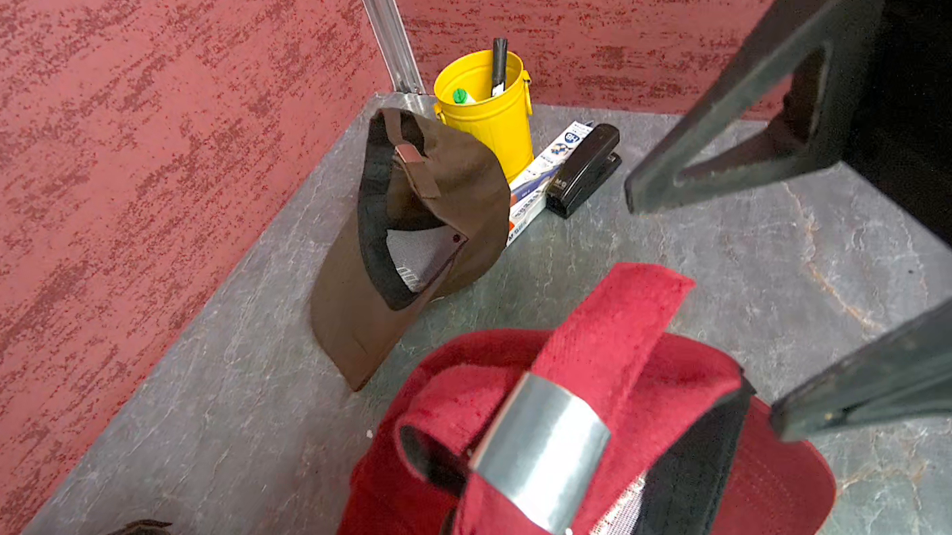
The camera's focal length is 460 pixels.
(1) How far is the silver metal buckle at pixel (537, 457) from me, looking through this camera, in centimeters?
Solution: 7.6cm
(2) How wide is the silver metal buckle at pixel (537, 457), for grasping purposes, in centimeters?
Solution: 1.9cm
